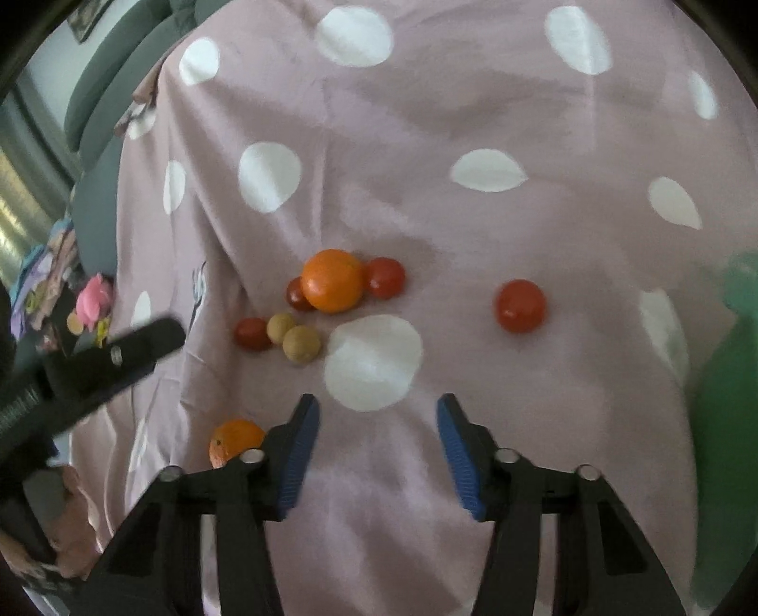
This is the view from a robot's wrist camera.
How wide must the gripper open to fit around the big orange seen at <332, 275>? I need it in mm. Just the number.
43
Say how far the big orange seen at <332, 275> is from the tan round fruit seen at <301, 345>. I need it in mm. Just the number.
50
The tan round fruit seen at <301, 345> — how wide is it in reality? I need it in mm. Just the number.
25
